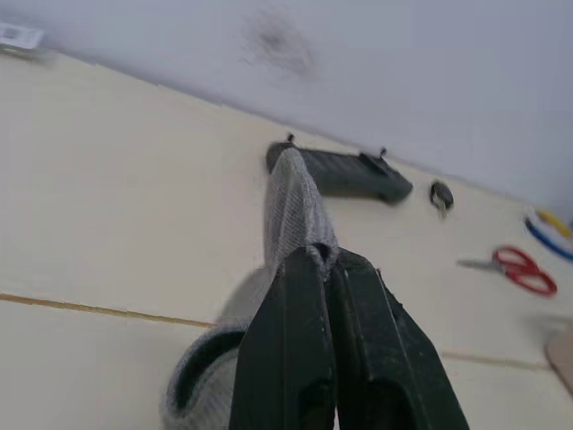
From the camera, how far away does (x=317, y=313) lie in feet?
0.212

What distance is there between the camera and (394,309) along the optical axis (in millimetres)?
70

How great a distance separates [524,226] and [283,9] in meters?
0.564

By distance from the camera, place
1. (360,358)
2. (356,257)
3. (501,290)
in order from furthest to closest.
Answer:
(501,290) → (356,257) → (360,358)

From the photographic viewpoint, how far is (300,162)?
0.124 meters

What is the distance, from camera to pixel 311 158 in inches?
18.90

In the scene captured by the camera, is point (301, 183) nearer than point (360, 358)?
No

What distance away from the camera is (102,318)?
0.258 metres

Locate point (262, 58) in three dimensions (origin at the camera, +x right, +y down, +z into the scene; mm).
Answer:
(-36, -236, 585)

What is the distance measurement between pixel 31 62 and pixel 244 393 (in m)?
0.555

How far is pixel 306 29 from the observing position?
1.847ft

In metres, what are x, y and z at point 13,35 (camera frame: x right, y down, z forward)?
(-0.350, -0.229, 0.492)

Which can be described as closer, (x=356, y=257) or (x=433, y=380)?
(x=433, y=380)

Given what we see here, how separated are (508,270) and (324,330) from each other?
55.4cm

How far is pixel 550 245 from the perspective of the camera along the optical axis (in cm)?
64.0

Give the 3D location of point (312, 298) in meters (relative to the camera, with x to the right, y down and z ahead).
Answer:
(0.005, 0.015, 0.068)

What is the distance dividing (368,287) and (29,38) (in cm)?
59.9

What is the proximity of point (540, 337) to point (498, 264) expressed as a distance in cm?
11.6

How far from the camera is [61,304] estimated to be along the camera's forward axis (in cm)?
25.3

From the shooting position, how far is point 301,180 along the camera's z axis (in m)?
0.118

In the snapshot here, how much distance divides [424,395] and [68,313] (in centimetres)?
25.6

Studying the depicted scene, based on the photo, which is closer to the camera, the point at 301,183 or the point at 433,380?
the point at 433,380

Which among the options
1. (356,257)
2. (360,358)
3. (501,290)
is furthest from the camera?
(501,290)
